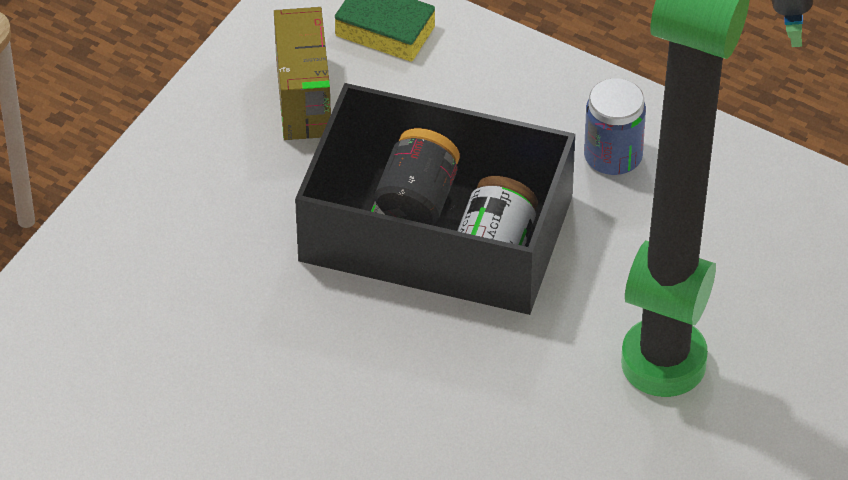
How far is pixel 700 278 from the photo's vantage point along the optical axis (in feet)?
13.064

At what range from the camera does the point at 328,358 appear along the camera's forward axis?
415.7 cm

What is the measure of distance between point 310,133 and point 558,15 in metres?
1.517

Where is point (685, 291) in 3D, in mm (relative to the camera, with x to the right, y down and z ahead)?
(305, 60, 3983)

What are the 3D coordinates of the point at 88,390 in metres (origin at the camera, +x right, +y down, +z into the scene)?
(-0.405, 0.182, 4.127)

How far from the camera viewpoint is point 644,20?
5.819 meters

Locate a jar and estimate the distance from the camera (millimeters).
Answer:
(614,126), 4272 millimeters

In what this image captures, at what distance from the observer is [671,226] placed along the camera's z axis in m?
3.915

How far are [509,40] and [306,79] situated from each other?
1.048 feet

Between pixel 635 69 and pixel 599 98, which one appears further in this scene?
pixel 635 69

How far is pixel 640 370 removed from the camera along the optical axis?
161.39 inches

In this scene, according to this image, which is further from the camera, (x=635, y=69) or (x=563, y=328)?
(x=635, y=69)

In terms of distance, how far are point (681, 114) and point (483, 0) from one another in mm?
2092

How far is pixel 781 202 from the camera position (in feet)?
14.155

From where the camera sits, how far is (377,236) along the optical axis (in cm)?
417.1

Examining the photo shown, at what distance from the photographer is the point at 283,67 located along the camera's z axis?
14.221 ft

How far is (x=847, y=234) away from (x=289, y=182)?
27.83 inches
